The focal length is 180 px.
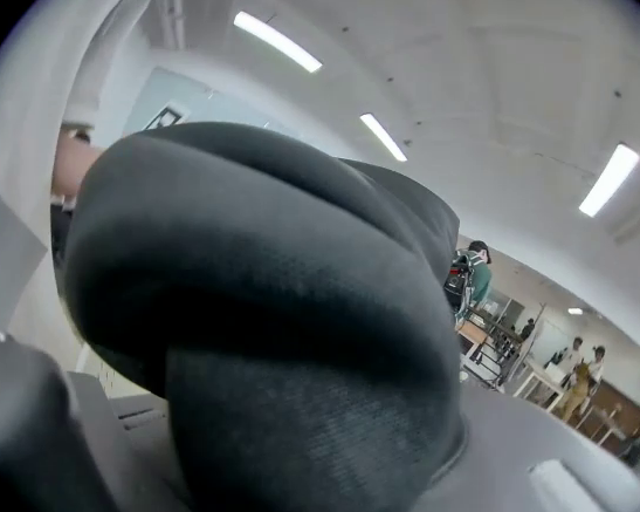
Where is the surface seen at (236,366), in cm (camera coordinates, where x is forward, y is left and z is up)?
(9.4, 5.3, -6.7)

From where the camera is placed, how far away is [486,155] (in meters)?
2.17

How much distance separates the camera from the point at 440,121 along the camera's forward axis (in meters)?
2.23

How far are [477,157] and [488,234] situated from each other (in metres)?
1.50

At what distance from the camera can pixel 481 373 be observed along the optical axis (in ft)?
6.09

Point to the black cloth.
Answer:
[281, 357]

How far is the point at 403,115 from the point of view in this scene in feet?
8.49

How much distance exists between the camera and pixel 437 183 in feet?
10.96

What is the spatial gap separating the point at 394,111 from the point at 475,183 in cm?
208.0

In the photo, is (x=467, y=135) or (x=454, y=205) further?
(x=454, y=205)

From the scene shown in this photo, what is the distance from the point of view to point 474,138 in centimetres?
207.0

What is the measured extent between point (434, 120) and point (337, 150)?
6.368 ft

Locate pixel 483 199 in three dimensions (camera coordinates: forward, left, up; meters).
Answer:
(2.479, -3.032, 1.141)

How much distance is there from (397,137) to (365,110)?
0.89m

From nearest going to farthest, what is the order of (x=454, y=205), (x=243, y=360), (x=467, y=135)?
(x=243, y=360) → (x=467, y=135) → (x=454, y=205)

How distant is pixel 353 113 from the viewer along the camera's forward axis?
3.16 meters

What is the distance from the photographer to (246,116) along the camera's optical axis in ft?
7.98

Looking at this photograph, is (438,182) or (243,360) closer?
(243,360)
